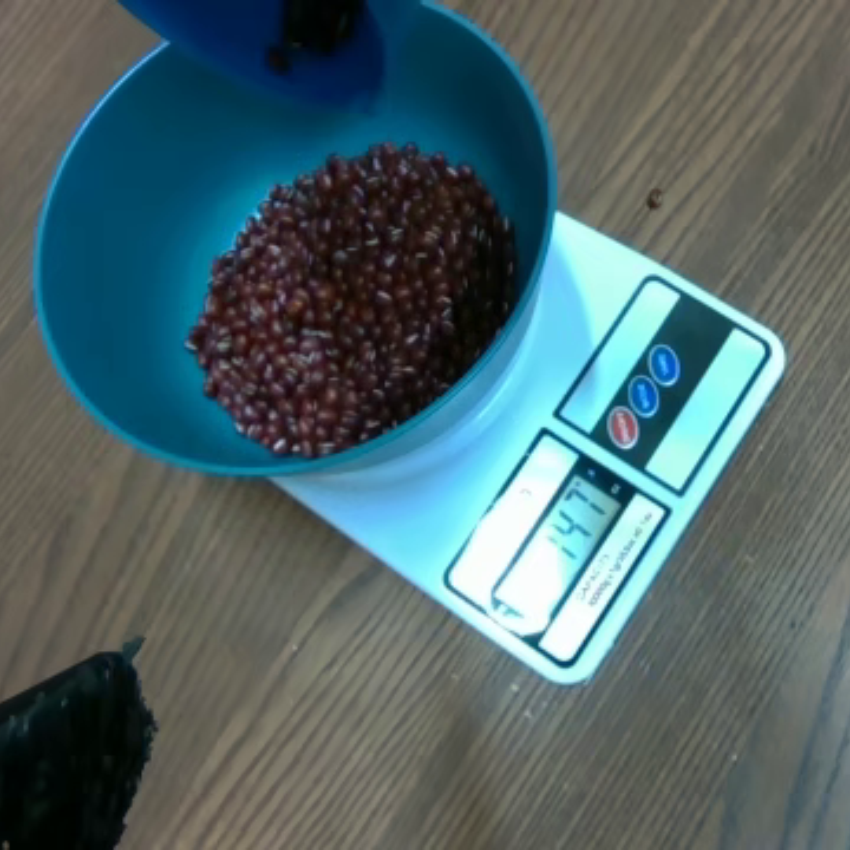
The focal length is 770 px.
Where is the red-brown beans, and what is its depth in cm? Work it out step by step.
Pixel: (367, 284)
Edge pixels: (222, 405), (483, 187)
Apparent size = sqrt((483 - 222)^2 + (405 - 187)^2) = 340 px
Actual size ≈ 12.3 cm
Depth = focal length * actual size / apparent size = 770 * 12.3 / 340 = 27.9 cm
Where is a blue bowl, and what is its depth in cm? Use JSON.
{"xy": [145, 355], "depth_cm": 26.7}
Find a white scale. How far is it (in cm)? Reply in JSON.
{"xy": [638, 449], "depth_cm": 28.0}
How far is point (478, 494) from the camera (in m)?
0.28
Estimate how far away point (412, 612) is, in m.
0.29
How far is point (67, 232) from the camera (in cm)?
25.0
